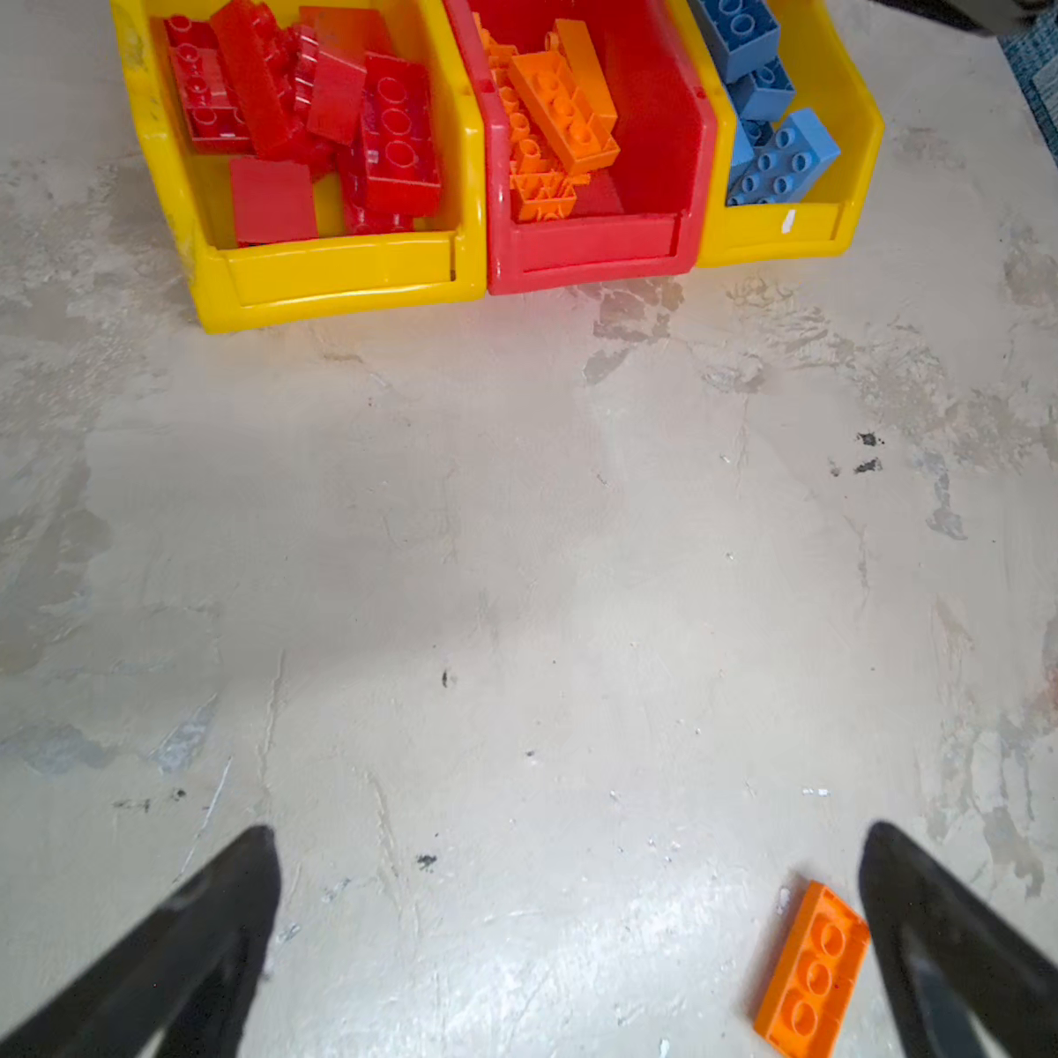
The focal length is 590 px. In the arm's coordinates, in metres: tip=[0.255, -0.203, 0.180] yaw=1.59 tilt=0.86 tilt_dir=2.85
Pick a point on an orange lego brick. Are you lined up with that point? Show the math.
Orange lego brick: pixel (809, 994)
Spot straight below the gripper: (438, 780)
Offset right in the picture ≈ 0.166 m
Offset up in the picture ≈ -0.084 m
Picture right, in the arm's axes = (cos(yaw), sin(yaw)) = (cos(1.59), sin(1.59)) = (-0.019, 1.000)
Picture up, in the arm's axes = (-sin(yaw), cos(yaw)) = (-1.000, -0.019)
Move = offset right · picture right + offset up · picture up = 0.166 · (-0.019, 1.000) + (-0.084) · (-1.000, -0.019) = (0.081, 0.168) m
New position = tip + move = (0.255, -0.203) + (0.081, 0.168) = (0.336, -0.035) m
Distance to move = √(0.081² + 0.168²) = 0.187 m
Lined up (within 0.02 m)? 0.187 ≥ 0.02, so no
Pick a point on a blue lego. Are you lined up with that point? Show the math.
Blue lego: pixel (798, 156)
Spot straight below the gripper: (438, 780)
Offset right in the picture ≈ 0.167 m
Offset up in the picture ≈ 0.301 m
Picture right, in the arm's axes = (cos(yaw), sin(yaw)) = (cos(1.59), sin(1.59)) = (-0.019, 1.000)
Picture up, in the arm's axes = (-sin(yaw), cos(yaw)) = (-1.000, -0.019)
Move = offset right · picture right + offset up · picture up = 0.167 · (-0.019, 1.000) + 0.301 · (-1.000, -0.019) = (-0.304, 0.161) m
New position = tip + move = (0.255, -0.203) + (-0.304, 0.161) = (-0.049, -0.042) m
Distance to move = √((-0.304)² + 0.161²) = 0.344 m
Lined up (within 0.02 m)? 0.344 ≥ 0.02, so no
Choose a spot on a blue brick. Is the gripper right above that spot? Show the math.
Blue brick: pixel (763, 97)
Spot straight below the gripper: (438, 780)
Offset right in the picture ≈ 0.159 m
Offset up in the picture ≈ 0.353 m
Picture right, in the arm's axes = (cos(yaw), sin(yaw)) = (cos(1.59), sin(1.59)) = (-0.019, 1.000)
Picture up, in the arm's axes = (-sin(yaw), cos(yaw)) = (-1.000, -0.019)
Move = offset right · picture right + offset up · picture up = 0.159 · (-0.019, 1.000) + 0.353 · (-1.000, -0.019) = (-0.356, 0.152) m
New position = tip + move = (0.255, -0.203) + (-0.356, 0.152) = (-0.101, -0.051) m
Distance to move = √((-0.356)² + 0.152²) = 0.387 m
Lined up (within 0.02 m)? 0.387 ≥ 0.02, so no
